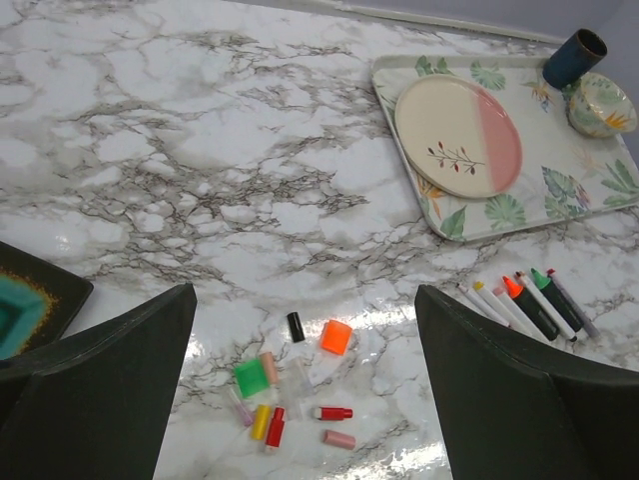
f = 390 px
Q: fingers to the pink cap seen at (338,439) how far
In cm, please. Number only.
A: 28.8
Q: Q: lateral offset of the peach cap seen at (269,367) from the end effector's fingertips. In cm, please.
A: 4.6 to the left
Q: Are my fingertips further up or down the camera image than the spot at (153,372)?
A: up
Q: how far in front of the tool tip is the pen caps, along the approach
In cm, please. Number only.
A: 6.1
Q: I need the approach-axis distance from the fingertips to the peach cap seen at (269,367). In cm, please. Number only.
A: 7.3
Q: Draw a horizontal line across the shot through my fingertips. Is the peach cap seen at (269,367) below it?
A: yes
